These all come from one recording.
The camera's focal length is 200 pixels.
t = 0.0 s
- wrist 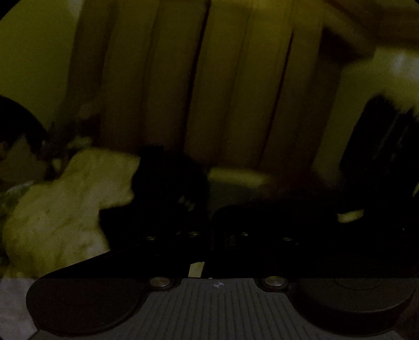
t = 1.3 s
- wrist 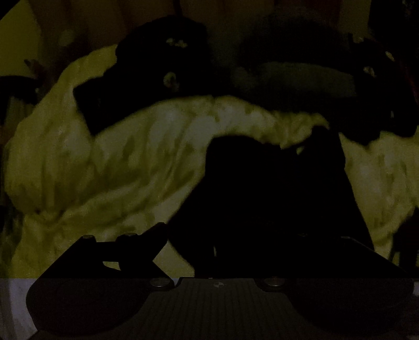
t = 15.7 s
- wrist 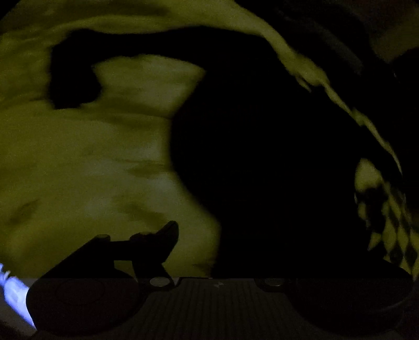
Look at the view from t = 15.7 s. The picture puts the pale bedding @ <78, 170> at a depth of 0.18 metres.
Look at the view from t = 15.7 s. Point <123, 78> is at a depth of 0.25 metres.
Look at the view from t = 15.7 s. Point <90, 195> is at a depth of 0.18 metres.
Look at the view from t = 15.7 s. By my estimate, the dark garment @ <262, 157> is 0.27 metres from the camera.
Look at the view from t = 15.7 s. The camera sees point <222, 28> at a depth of 0.30 metres.
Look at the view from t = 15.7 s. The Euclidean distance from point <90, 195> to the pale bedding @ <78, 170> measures 0.03 metres.
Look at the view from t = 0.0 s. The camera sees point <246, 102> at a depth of 1.48 metres.
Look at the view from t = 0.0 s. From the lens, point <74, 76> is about 1.19 metres away.
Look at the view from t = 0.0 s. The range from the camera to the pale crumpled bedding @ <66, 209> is 0.52 metres.
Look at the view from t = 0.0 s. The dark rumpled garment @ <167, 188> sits 0.68 metres from the camera.
